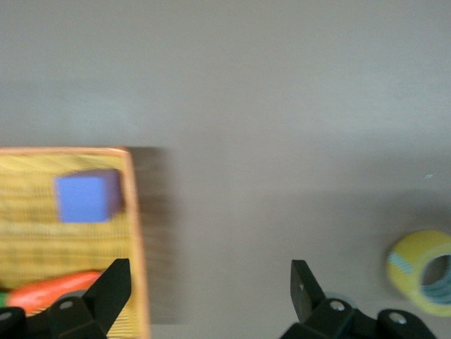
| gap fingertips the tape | 13.5 in |
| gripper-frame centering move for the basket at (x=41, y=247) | 11.2 in left / 3.1 in down |
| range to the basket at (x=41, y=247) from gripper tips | 15.4 in |
